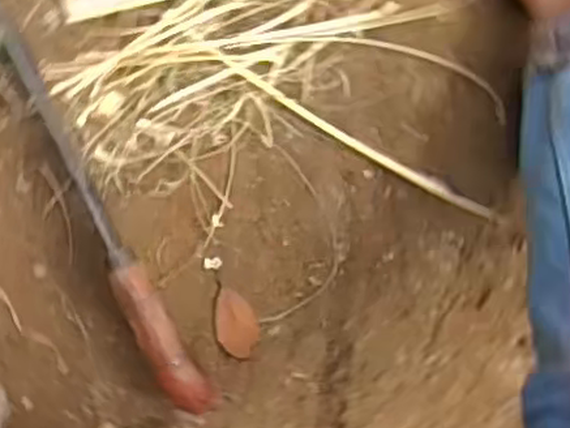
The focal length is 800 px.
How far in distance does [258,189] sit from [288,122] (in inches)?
2.34

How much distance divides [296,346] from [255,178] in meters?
0.139

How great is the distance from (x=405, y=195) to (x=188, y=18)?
223 millimetres

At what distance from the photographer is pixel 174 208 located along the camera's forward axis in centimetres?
63.3

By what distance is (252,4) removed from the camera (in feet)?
2.121

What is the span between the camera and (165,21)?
2.071ft

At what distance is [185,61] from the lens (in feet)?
2.076

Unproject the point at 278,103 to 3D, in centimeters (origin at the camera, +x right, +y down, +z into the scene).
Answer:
(-0.7, -8.8, 65.1)

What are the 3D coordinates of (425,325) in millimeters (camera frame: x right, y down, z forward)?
(109, 90, 672)

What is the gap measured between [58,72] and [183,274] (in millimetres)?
188

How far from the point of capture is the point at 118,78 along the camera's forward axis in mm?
623

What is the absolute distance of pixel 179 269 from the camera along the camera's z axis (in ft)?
2.074

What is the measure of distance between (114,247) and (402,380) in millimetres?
258

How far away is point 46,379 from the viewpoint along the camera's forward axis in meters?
0.614

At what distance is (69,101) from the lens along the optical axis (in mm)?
614

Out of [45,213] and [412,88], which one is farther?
[412,88]

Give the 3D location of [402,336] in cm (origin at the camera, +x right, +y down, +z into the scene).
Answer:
(9.1, 9.8, 66.7)

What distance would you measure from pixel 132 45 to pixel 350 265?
24.7cm

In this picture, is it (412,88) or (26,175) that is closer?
(26,175)

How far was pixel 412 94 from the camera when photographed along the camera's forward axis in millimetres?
675
